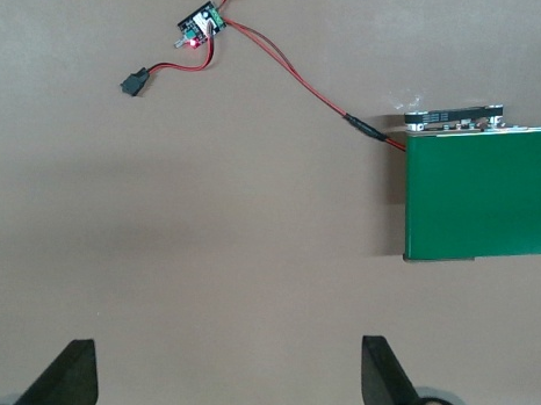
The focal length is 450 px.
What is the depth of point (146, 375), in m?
0.665
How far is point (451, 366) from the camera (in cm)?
64.8
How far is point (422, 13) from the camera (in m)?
0.538
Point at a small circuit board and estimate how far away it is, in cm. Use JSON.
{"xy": [203, 21], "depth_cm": 53.6}
